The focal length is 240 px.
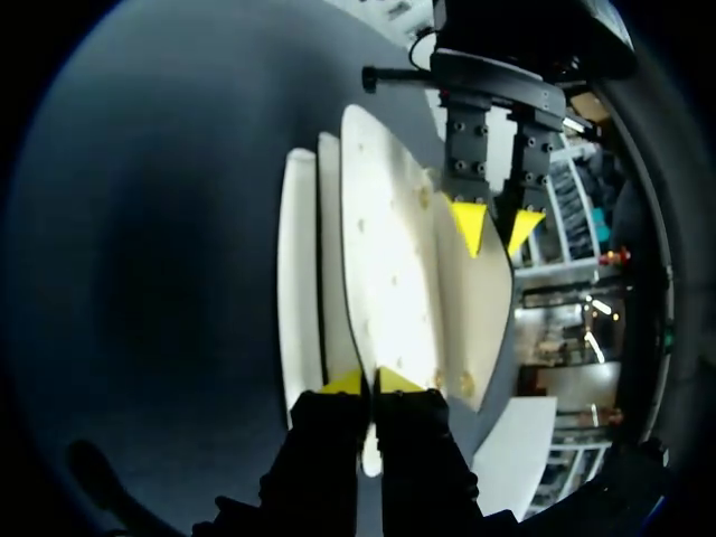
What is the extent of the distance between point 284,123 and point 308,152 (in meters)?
0.03

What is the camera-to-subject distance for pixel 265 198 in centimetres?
13.6

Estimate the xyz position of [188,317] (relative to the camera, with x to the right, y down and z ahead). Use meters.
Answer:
(-0.093, 0.020, 0.096)

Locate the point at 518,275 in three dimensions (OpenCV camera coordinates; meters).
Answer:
(1.490, -0.030, 2.043)

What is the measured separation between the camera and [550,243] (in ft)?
7.01

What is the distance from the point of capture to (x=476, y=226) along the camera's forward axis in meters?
0.13

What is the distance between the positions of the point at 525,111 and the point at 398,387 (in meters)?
0.16

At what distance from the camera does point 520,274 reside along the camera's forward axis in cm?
201.6

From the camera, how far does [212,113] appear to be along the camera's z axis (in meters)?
0.11

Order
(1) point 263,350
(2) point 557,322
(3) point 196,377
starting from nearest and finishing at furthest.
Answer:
(3) point 196,377 < (1) point 263,350 < (2) point 557,322

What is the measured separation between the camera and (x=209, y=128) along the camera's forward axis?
4.19 inches

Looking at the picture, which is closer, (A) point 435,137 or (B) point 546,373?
(A) point 435,137

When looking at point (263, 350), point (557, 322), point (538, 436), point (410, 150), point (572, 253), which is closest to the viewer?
point (263, 350)

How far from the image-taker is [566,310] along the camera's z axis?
2715 mm

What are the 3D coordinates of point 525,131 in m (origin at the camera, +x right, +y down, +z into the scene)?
(0.092, -0.087, 0.098)

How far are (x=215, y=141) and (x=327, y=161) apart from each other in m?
0.08

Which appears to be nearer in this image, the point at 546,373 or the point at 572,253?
the point at 572,253

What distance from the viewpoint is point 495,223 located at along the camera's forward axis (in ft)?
0.46

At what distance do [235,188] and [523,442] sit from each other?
57.3 cm

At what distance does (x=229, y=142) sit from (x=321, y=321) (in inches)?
5.28

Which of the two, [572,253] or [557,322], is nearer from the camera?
[572,253]

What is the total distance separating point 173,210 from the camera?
0.09 metres

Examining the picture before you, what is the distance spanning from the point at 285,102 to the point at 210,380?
0.686 feet
